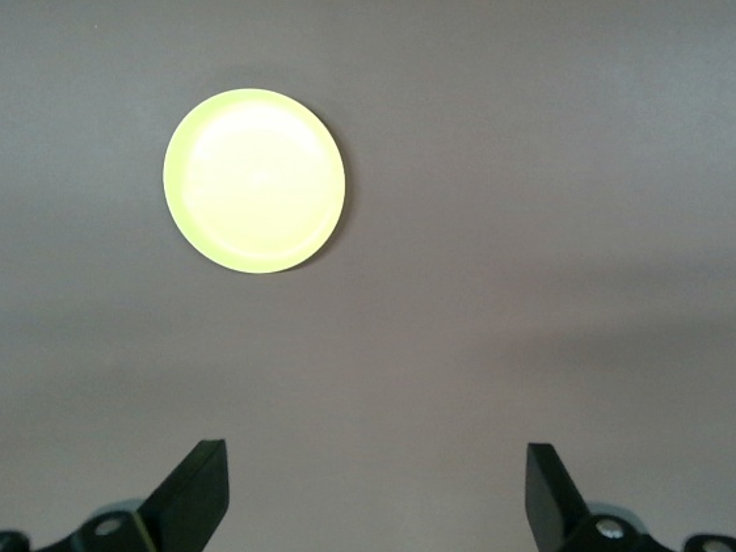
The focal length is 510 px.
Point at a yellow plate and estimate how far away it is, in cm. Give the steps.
Location: (253, 184)
Edge pixels: (254, 89), (254, 272)
Span in the image = 272 - 89 = 183 px
Real span ~ 18.4 cm
Depth = focal length * real span / span in the image = 510 * 18.4 / 183 = 51.3 cm
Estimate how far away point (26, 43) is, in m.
0.508
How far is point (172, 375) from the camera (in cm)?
56.2
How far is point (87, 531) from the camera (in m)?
0.103
